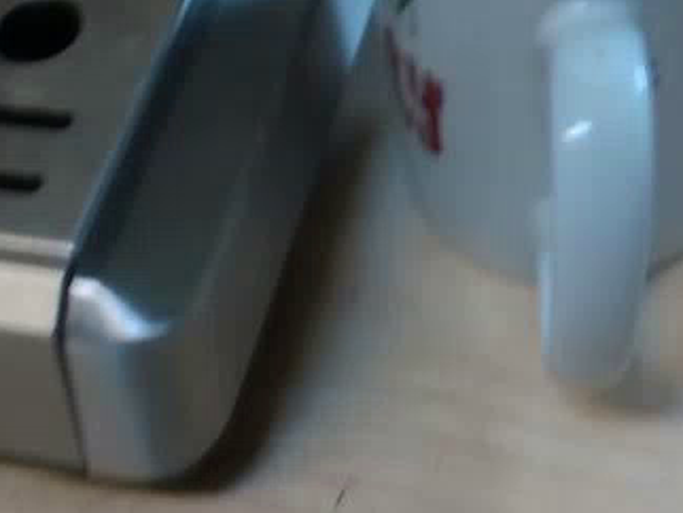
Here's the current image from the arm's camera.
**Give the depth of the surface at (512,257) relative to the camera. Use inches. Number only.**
11.4

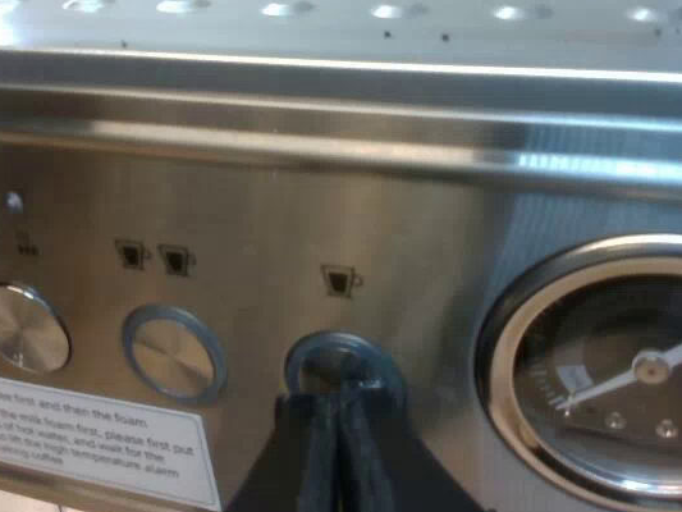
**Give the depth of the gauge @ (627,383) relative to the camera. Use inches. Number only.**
4.3

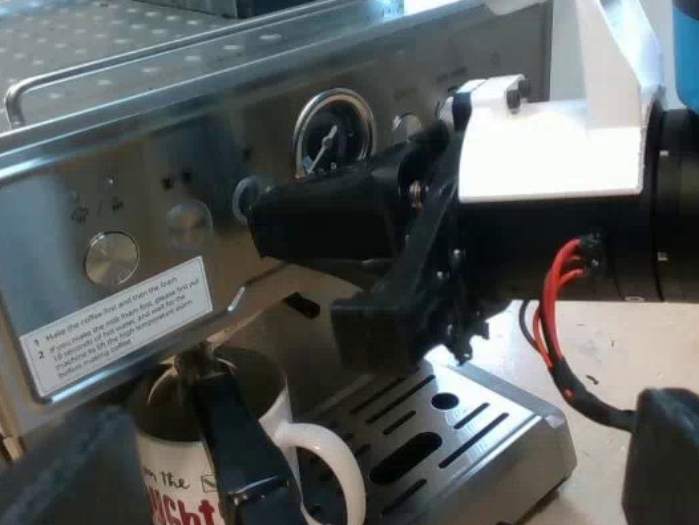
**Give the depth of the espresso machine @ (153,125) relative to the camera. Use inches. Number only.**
10.6

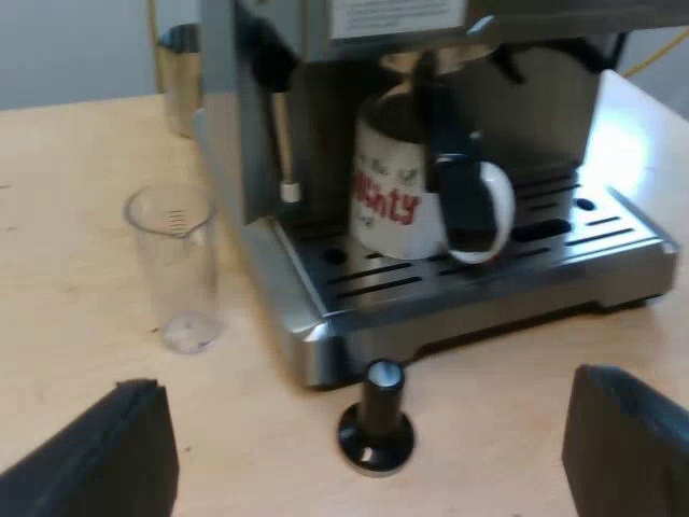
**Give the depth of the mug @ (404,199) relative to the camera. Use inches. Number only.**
16.8

